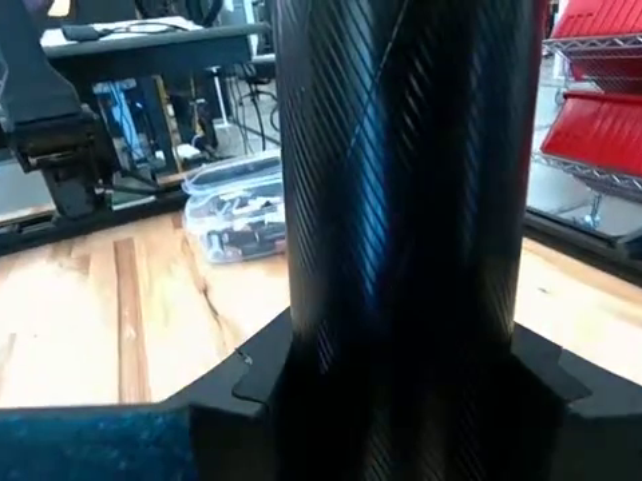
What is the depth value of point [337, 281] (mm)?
65 millimeters.

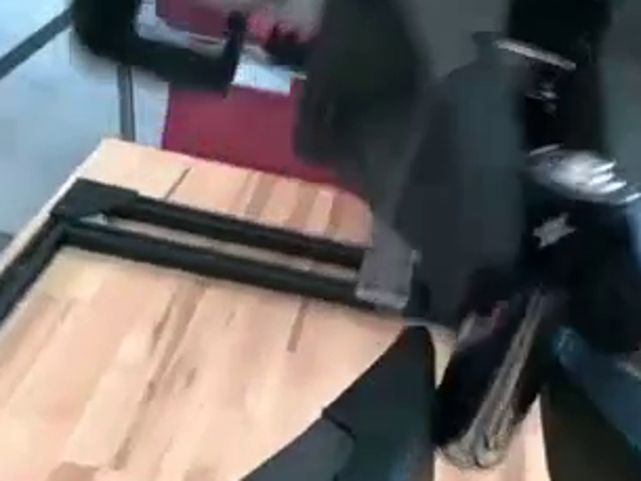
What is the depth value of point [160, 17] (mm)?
184 millimeters.

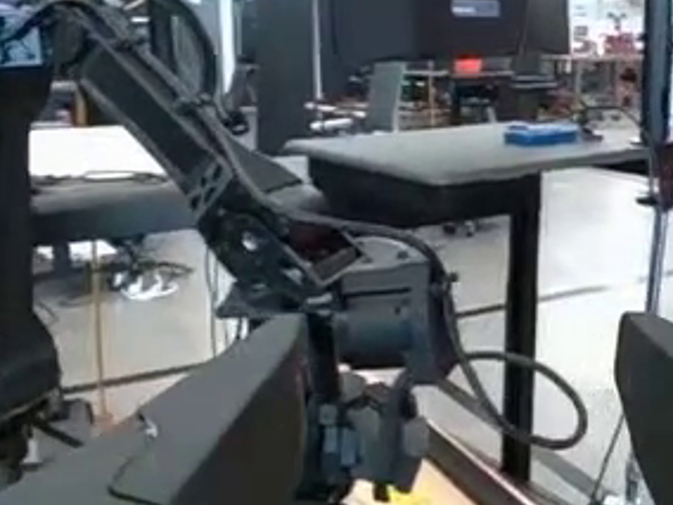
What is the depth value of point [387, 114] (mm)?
3352 millimeters.

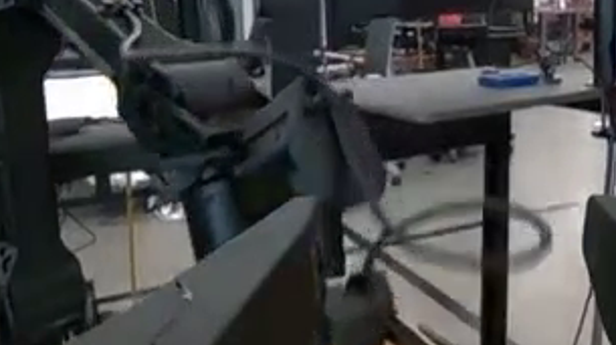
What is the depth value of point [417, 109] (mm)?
1151 millimeters.

